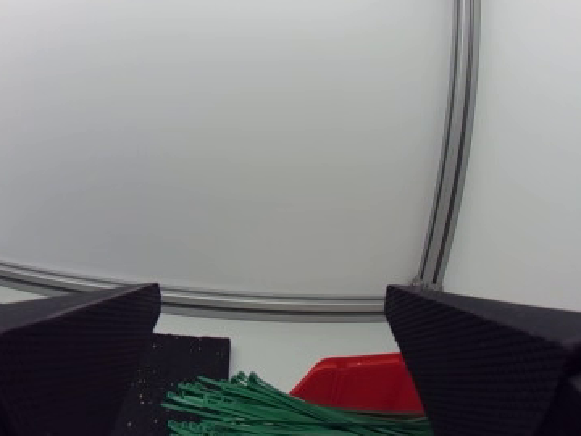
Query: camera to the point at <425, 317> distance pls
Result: 8.3 centimeters.
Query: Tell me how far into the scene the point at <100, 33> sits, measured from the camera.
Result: 50.2 centimeters.
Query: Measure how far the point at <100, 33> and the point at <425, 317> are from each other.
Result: 64.1 centimeters.
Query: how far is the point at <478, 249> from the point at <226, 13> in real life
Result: 56.4 centimeters.
